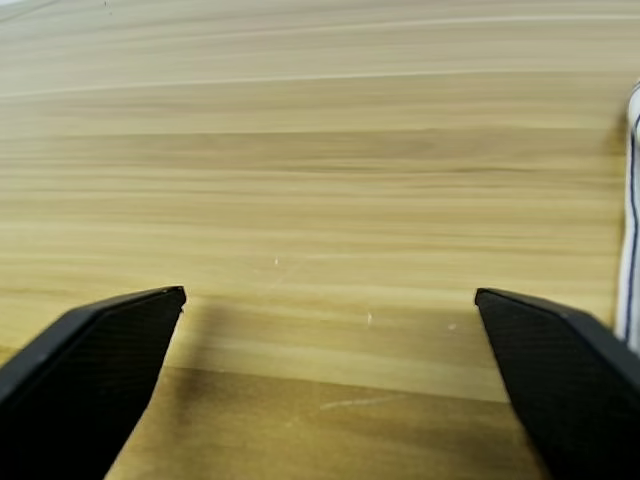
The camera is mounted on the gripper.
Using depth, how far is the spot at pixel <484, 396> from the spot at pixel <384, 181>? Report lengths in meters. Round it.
0.09
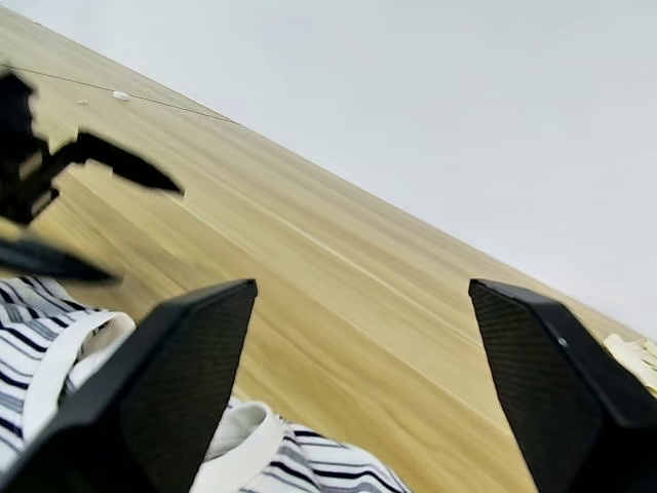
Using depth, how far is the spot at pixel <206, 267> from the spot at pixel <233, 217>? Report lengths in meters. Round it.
0.12
